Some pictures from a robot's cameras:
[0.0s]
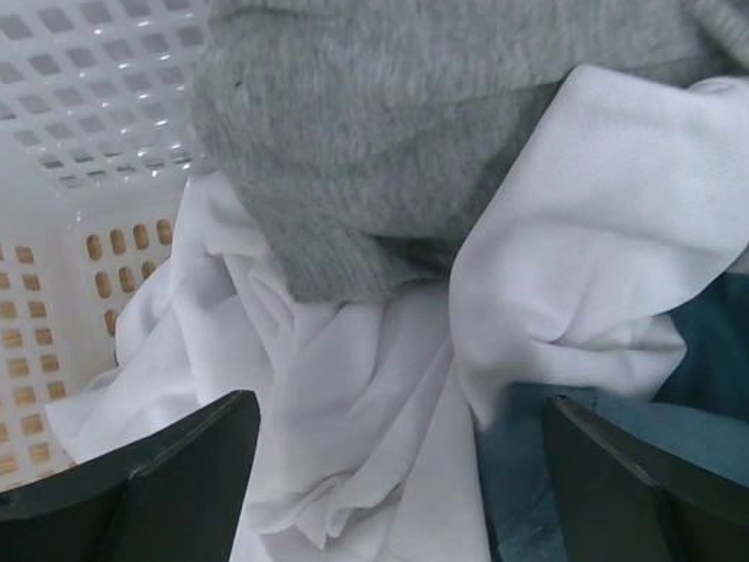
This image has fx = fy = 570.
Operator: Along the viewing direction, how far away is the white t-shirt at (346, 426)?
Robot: 17.4 cm
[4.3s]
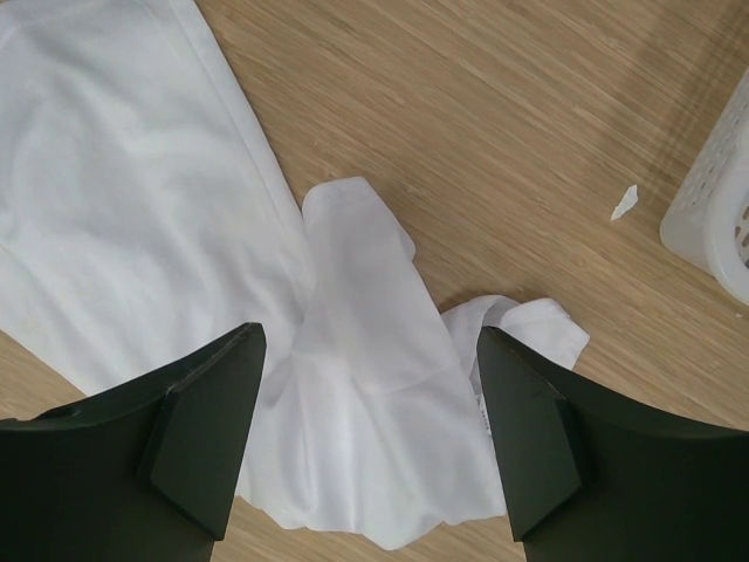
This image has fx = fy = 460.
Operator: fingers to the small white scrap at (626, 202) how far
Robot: 25.4 cm
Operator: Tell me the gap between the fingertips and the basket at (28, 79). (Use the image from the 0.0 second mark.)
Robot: 14.5 cm
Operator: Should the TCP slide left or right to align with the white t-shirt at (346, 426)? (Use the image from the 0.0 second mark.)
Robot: left
